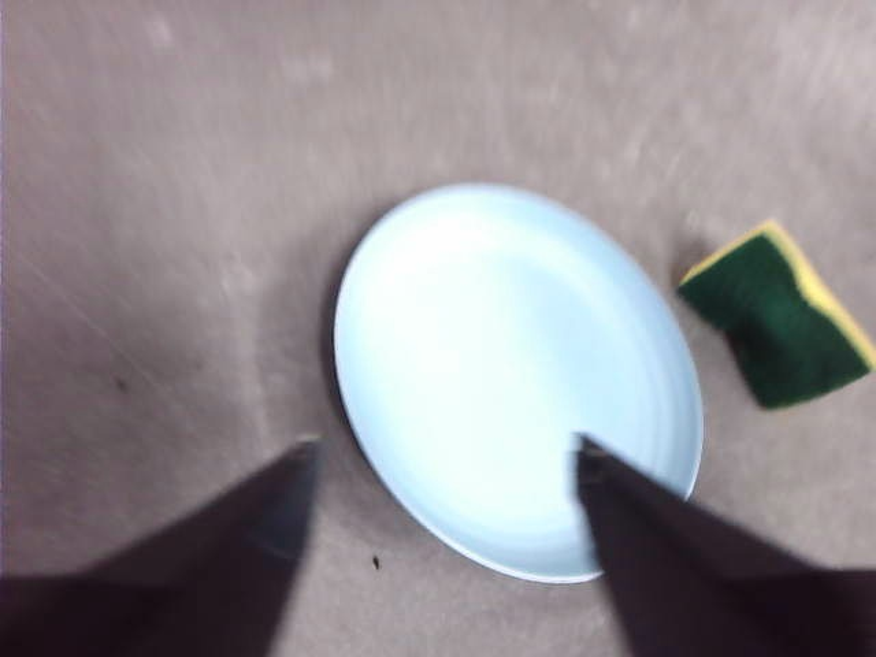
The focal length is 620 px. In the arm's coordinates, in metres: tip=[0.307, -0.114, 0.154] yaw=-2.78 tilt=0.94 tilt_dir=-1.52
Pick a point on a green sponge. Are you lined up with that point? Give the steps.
Green sponge: at (798, 345)
Where the gripper would land, going straight down: (314, 564)
Error right in the picture ~ 0.256 m
Error up in the picture ~ 0.127 m
Picture right, in the arm's axes = (cos(yaw), sin(yaw)) = (cos(-2.78), sin(-2.78)) = (-0.935, -0.354)
Picture up, in the arm's axes = (-sin(yaw), cos(yaw)) = (0.354, -0.935)
Move = error right * picture right + error up * picture up = 0.256 * (-0.935, -0.354) + 0.127 * (0.354, -0.935) = (-0.194, -0.209) m
Target = tip + move = (0.307, -0.114) + (-0.194, -0.209) = (0.113, -0.323) m
Length of the move = sqrt((-0.194)**2 + (-0.209)**2) = 0.285 m
Lined up (within 0.02 m)? 0.285 >= 0.02, so no
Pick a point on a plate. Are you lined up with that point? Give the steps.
Plate: at (500, 331)
Where the gripper would land, going straight down: (314, 564)
Error right in the picture ~ 0.083 m
Error up in the picture ~ 0.117 m
Picture right, in the arm's axes = (cos(yaw), sin(yaw)) = (cos(-2.78), sin(-2.78)) = (-0.935, -0.354)
Picture up, in the arm's axes = (-sin(yaw), cos(yaw)) = (0.354, -0.935)
Move = error right * picture right + error up * picture up = 0.083 * (-0.935, -0.354) + 0.117 * (0.354, -0.935) = (-0.036, -0.139) m
Target = tip + move = (0.307, -0.114) + (-0.036, -0.139) = (0.271, -0.253) m
Length of the move = sqrt((-0.036)**2 + (-0.139)**2) = 0.144 m
Lined up (within 0.02 m)? 0.144 >= 0.02, so no
